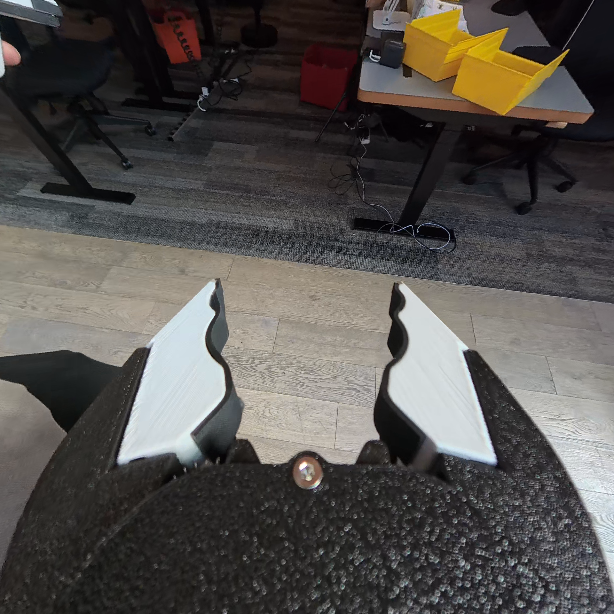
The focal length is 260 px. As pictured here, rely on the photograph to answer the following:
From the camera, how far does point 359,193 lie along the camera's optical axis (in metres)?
1.637

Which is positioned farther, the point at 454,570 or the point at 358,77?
the point at 358,77

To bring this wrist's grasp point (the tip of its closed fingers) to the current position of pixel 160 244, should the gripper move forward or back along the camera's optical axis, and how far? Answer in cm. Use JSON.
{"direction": "forward", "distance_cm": 125.0}

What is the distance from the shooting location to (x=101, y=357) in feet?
3.637

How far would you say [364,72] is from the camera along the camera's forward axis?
0.920 meters

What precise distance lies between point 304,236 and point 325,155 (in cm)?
77.7

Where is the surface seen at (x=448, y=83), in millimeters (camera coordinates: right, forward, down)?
(489, 893, -773)

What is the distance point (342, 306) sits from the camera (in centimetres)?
124.4

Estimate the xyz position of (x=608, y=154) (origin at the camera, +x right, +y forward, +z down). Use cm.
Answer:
(217.5, 185.9, -110.0)

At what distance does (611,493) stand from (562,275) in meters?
0.974

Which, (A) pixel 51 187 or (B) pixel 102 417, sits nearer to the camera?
(B) pixel 102 417

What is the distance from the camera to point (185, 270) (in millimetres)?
1326

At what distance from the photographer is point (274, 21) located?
296.1 cm

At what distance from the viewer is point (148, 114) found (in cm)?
201.8

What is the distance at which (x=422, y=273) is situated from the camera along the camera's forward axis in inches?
53.09

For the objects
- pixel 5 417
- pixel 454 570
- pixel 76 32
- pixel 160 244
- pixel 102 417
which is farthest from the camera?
pixel 76 32

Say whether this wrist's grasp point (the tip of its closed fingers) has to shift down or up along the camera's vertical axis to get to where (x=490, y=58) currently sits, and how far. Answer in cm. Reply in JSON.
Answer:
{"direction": "up", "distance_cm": 86.1}

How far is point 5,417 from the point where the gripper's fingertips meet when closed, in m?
1.043

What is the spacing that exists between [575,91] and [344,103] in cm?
153.8

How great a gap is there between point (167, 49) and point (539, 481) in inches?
137.74

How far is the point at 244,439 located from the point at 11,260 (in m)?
1.997

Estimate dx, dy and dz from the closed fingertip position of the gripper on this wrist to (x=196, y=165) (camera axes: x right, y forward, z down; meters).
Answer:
(-0.748, 1.585, -0.940)

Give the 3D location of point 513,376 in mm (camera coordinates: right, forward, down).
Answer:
(882, 1102, 296)

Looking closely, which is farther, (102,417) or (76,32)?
(76,32)

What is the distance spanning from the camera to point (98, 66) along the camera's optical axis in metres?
1.426

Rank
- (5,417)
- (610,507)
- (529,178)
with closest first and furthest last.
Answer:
(5,417)
(610,507)
(529,178)

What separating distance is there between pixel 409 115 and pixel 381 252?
3.601 ft
